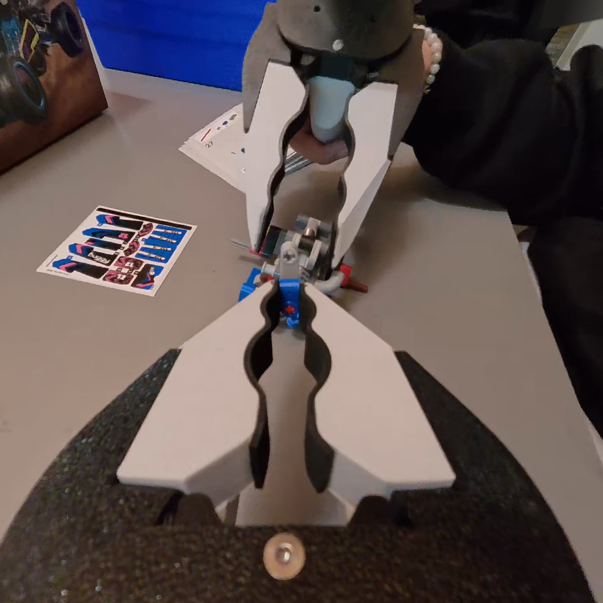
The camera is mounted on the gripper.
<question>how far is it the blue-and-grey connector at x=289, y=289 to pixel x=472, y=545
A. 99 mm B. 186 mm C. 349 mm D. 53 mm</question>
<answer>A</answer>
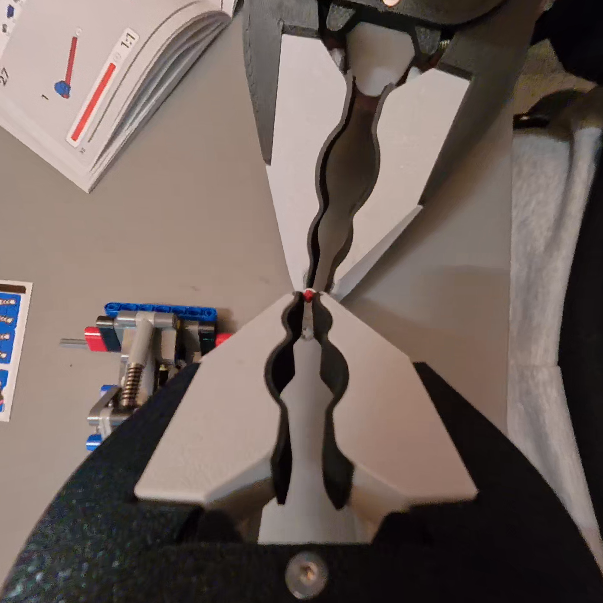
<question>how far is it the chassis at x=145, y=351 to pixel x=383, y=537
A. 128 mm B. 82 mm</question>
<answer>A</answer>
